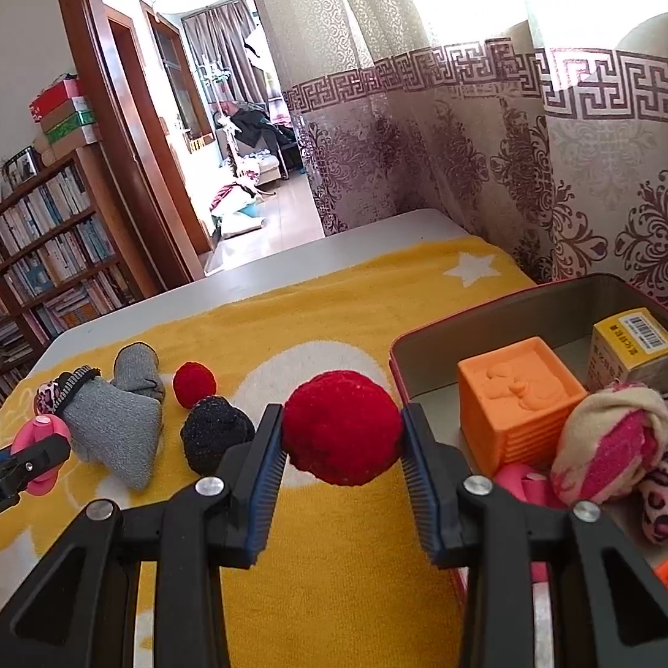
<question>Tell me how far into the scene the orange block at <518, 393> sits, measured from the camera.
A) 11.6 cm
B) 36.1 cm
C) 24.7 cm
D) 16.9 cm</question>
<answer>D) 16.9 cm</answer>
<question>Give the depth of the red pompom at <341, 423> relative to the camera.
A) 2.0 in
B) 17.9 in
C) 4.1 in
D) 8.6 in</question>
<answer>C) 4.1 in</answer>
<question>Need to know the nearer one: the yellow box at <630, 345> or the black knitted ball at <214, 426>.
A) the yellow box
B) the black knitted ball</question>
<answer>A) the yellow box</answer>
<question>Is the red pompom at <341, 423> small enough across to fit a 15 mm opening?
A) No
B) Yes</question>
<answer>A) No</answer>
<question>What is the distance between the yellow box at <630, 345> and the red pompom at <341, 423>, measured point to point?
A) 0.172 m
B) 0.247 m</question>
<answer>A) 0.172 m</answer>
